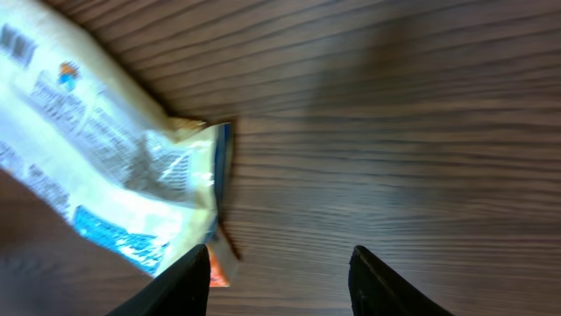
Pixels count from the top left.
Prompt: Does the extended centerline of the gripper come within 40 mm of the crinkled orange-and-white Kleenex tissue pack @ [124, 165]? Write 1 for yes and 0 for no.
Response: 0

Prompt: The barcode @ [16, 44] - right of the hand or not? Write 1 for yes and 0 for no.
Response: 0

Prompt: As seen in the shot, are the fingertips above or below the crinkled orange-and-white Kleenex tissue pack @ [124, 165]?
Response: below

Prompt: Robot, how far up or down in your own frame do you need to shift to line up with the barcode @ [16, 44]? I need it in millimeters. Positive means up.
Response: 62

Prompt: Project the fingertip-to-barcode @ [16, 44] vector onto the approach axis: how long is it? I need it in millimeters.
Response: 117

